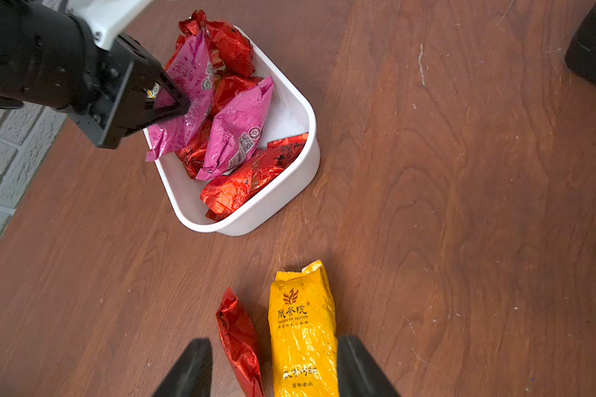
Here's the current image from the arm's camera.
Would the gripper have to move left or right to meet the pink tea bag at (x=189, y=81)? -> left
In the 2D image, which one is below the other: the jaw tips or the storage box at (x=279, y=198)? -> the jaw tips
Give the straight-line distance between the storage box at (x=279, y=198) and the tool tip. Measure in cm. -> 19.0
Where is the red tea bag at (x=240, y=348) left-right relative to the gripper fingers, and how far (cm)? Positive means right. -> -3.1
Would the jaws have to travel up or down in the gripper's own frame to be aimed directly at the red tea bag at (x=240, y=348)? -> down
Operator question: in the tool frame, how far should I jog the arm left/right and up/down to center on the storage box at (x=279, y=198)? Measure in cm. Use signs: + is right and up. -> -0.1, -4.4
